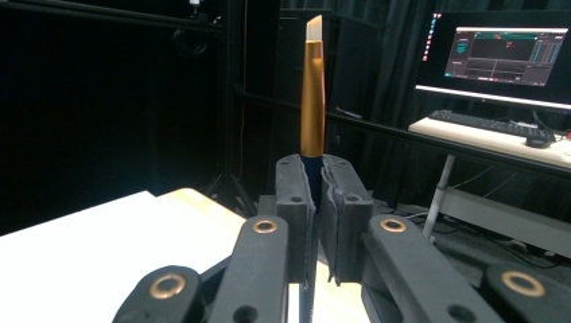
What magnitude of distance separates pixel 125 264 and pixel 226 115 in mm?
1086

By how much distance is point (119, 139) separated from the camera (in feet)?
4.18

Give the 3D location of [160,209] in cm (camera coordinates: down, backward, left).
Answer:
(9.1, -55.5, 23.6)

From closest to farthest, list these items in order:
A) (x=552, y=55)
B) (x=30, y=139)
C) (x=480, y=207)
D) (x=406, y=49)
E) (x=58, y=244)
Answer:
(x=58, y=244), (x=30, y=139), (x=552, y=55), (x=480, y=207), (x=406, y=49)

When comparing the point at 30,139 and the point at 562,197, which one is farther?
the point at 562,197

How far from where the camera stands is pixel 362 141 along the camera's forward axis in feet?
6.79

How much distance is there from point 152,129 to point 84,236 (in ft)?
3.26

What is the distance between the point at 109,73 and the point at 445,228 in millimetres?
1970

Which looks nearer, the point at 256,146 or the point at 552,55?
the point at 552,55

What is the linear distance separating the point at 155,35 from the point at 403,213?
1759mm

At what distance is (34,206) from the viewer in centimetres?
108.5

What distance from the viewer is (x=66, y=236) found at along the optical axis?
461 millimetres

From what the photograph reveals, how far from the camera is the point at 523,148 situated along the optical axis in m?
0.94

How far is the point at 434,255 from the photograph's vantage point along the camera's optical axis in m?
0.06

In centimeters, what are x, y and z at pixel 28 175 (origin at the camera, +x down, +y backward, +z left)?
(5.2, -104.3, 91.9)

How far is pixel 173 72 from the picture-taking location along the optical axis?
1.34 meters

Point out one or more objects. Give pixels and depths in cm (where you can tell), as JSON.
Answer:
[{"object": "monitor", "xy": [501, 57], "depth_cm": 120.0}, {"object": "brush", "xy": [313, 88]}]

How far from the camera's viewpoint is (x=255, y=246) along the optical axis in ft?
0.20
